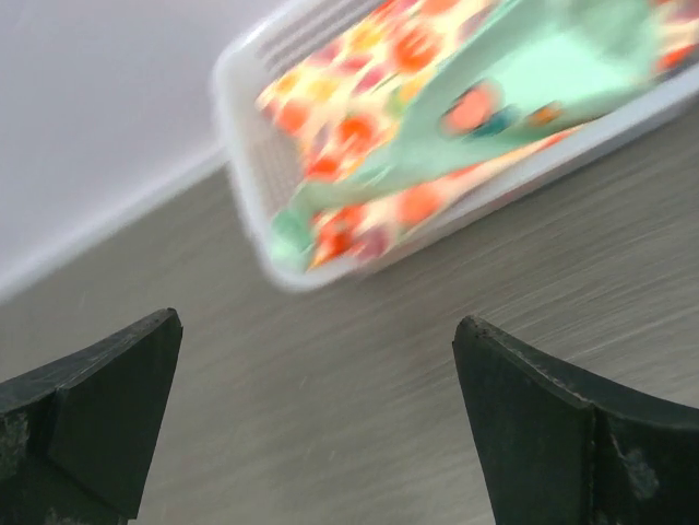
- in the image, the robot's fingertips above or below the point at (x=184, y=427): above
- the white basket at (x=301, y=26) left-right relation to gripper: left
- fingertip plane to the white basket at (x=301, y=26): 36.1 centimetres
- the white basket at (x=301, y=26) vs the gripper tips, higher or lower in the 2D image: higher
